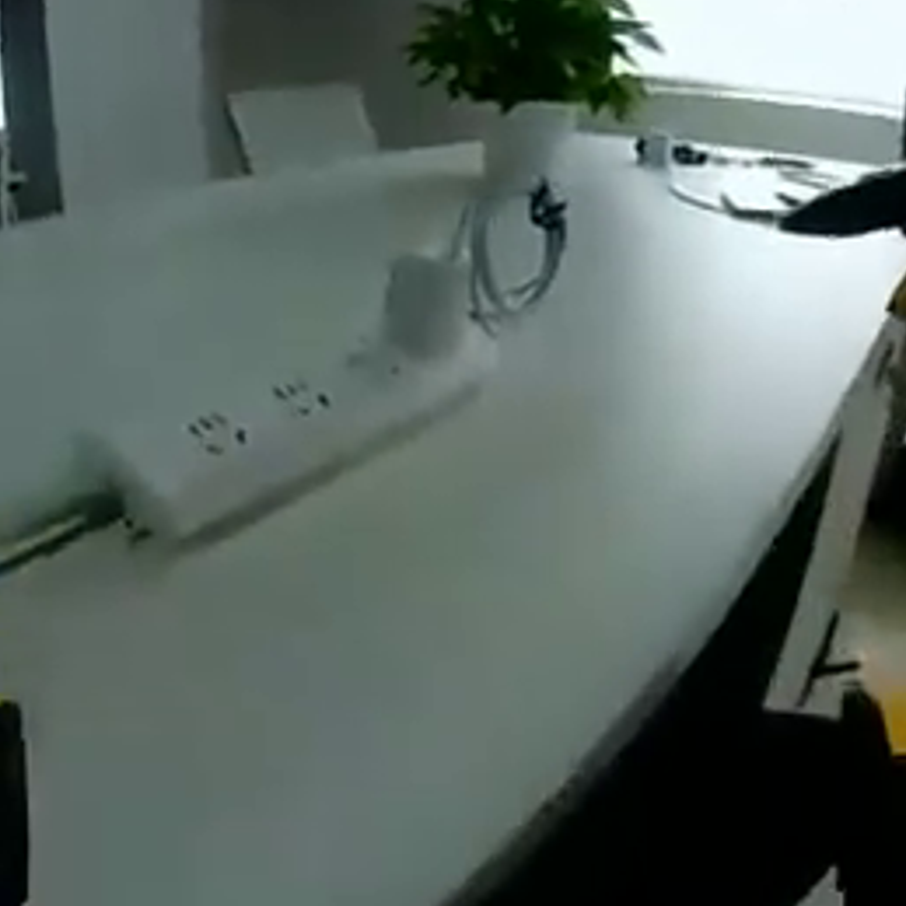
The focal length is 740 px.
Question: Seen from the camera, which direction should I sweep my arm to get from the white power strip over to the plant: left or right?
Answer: Right.

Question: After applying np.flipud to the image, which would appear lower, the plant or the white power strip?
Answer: The plant.

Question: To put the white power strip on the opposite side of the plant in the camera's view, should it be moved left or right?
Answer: Right.

